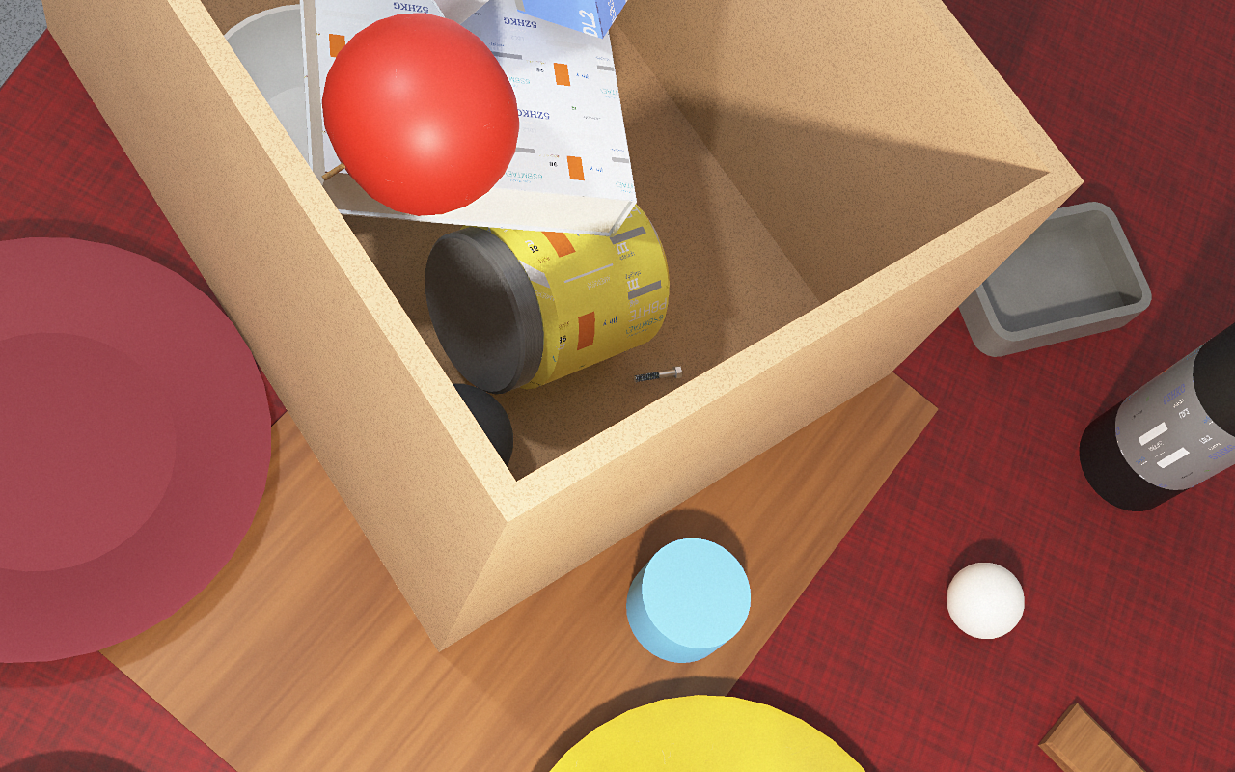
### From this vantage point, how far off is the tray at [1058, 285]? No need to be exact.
around 89 centimeters

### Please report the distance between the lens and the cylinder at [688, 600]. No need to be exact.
around 73 centimeters

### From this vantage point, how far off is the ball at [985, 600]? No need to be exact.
around 77 centimeters

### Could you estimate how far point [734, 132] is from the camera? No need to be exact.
around 84 centimeters

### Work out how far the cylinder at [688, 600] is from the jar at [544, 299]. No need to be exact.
around 16 centimeters

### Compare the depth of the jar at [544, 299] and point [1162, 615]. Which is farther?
point [1162, 615]

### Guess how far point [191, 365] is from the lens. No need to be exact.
around 75 centimeters

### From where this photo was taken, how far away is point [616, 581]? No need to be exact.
around 76 centimeters

